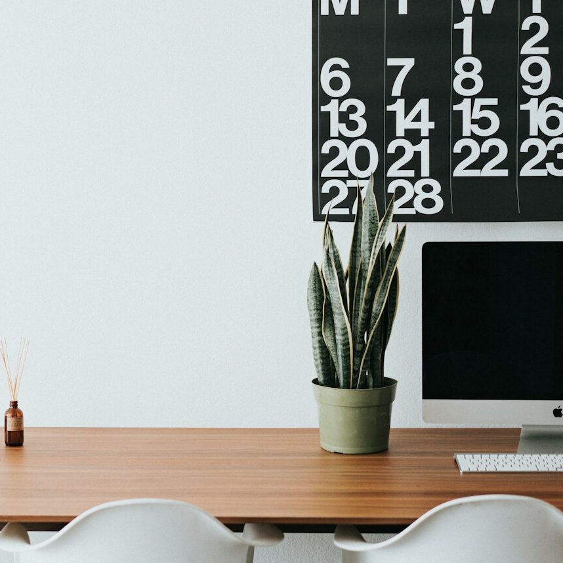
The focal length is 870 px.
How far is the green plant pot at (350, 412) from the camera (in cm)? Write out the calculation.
Endpoints: (312, 390), (396, 390)
Physical size ≈ 19.3 cm
Size in pixels = 396 - 312 = 84 px
Distance from the camera = focal length × physical size / size in pixels = 870 × 19.3 / 84 = 199.9 cm
